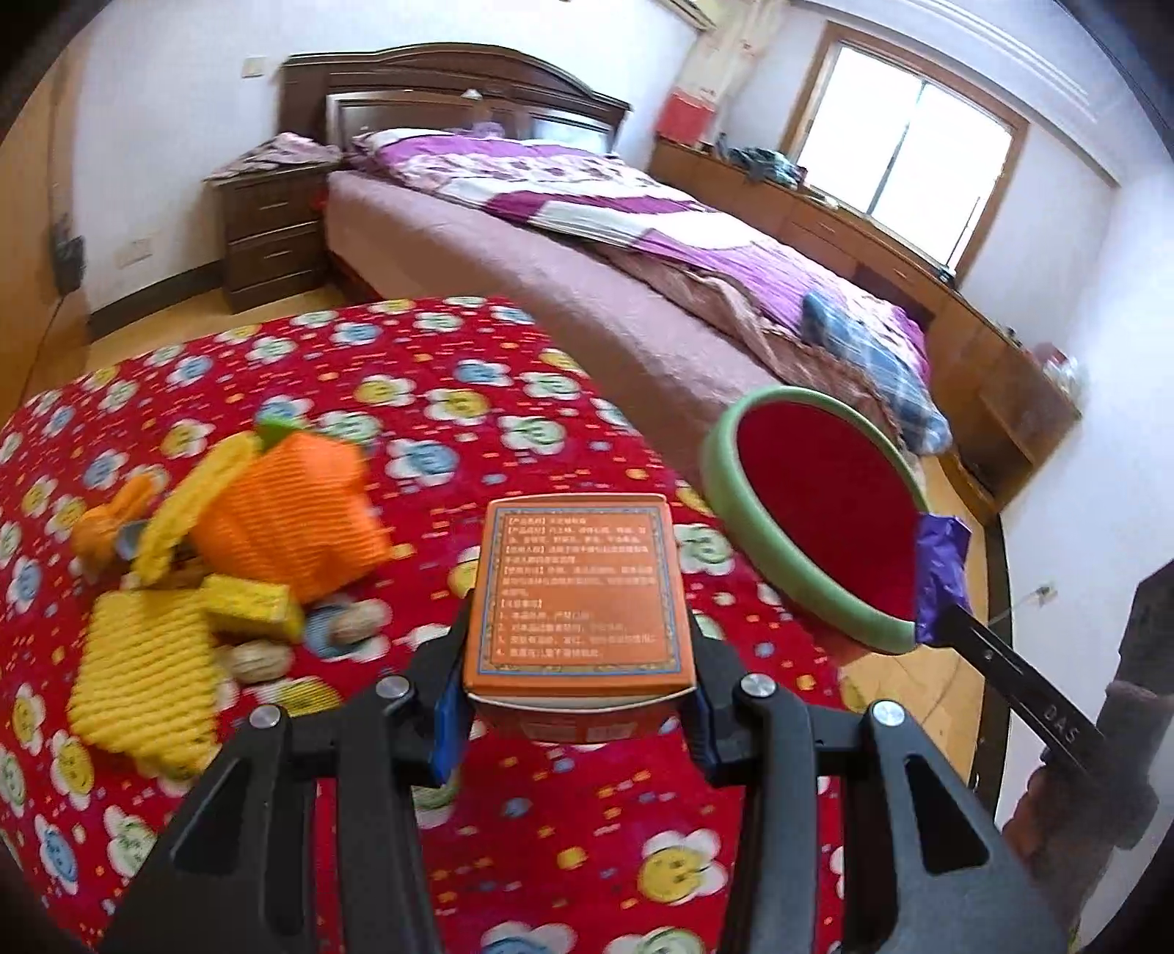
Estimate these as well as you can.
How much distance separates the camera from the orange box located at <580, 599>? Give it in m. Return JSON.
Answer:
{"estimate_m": 0.091}
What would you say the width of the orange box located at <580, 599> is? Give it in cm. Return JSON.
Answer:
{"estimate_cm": 4.4}
